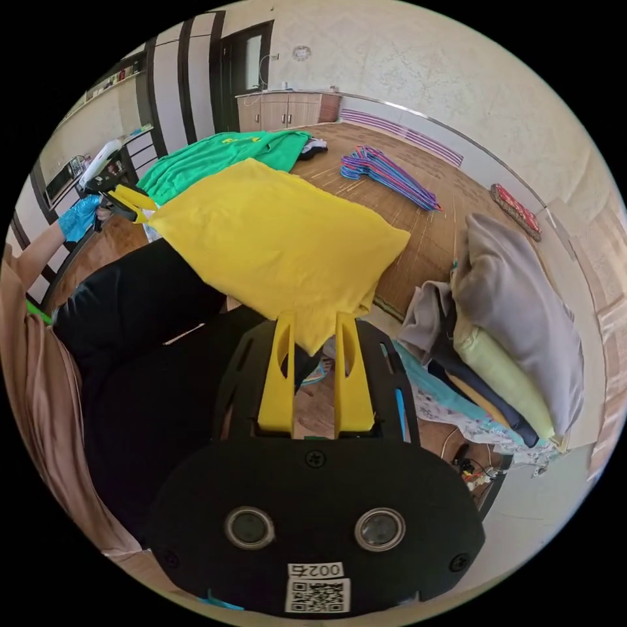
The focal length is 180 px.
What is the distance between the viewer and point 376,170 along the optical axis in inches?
17.09

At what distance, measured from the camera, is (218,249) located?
11.12 inches

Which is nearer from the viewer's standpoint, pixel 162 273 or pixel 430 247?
pixel 162 273

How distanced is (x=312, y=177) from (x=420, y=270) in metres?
0.394

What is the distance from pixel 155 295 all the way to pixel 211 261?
0.118 m

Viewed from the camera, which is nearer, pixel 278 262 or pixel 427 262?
pixel 278 262

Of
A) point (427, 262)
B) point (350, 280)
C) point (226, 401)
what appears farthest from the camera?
point (427, 262)

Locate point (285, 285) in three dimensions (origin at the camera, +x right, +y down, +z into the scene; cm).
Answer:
(-4.2, -4.7, 26.3)

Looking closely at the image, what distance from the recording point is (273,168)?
41.9 cm

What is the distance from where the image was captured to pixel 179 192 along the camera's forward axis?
0.350 m

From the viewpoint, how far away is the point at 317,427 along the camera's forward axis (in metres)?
0.650

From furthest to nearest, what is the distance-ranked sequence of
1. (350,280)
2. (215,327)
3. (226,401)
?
(350,280), (215,327), (226,401)

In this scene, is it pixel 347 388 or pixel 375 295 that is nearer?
pixel 347 388

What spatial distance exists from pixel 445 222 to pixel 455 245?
0.111 metres

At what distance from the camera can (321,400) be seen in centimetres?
69.6

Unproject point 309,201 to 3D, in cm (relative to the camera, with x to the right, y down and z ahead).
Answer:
(-1.1, -25.2, 35.4)

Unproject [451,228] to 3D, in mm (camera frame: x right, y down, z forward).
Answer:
(423, -271, 431)

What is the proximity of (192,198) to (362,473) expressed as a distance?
0.513m

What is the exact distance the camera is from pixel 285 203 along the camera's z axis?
0.341 meters

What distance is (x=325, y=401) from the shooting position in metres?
0.696

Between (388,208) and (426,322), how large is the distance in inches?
13.53

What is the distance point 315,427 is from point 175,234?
75.8 centimetres

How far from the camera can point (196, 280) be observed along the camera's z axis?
1.002 feet
